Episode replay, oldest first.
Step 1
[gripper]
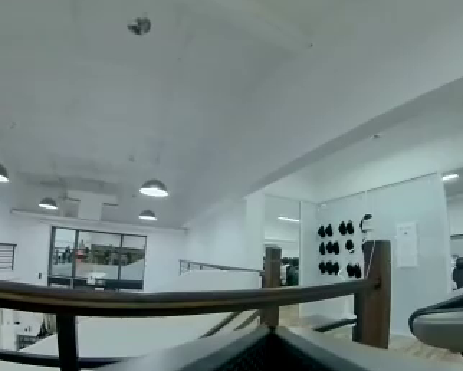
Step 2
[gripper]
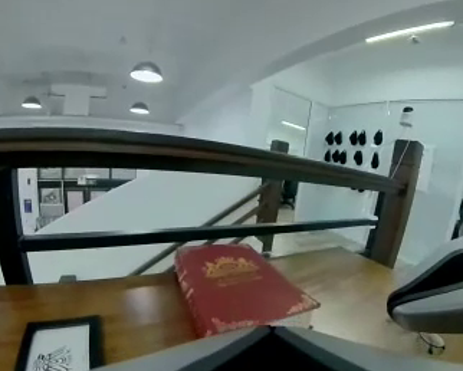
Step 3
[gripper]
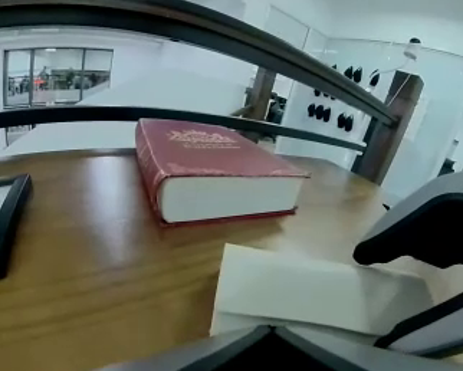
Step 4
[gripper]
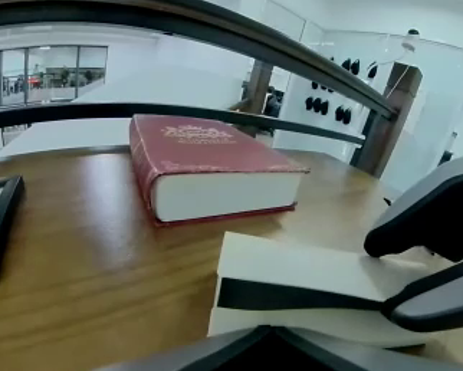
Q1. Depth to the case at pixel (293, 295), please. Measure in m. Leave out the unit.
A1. 0.10

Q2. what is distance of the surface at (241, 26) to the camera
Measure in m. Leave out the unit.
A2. 0.43

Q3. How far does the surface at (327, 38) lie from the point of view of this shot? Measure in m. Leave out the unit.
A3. 3.30

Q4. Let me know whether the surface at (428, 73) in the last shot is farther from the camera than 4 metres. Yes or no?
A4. no

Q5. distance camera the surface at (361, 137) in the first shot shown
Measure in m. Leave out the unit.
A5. 1.60

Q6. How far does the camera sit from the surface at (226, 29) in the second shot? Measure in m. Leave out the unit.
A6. 3.26

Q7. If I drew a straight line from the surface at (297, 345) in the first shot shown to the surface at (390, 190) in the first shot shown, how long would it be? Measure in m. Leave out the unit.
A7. 3.78

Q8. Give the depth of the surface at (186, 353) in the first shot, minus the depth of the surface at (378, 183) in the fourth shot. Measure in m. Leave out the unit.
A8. -0.42

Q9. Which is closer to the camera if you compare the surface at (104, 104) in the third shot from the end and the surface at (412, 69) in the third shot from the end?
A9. surface at (412, 69) in the third shot from the end

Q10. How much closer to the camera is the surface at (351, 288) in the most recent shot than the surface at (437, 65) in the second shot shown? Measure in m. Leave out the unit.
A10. 1.96

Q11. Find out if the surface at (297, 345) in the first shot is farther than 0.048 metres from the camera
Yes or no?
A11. yes

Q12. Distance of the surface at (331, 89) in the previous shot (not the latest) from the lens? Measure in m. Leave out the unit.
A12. 0.66

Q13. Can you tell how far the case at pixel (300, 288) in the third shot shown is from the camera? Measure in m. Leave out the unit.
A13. 0.12

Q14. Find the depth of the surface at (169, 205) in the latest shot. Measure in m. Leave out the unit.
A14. 0.18

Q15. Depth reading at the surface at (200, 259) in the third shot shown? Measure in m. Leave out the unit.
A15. 0.16

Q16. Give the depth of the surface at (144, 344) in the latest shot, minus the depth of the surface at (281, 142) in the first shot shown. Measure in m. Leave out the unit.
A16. -2.34

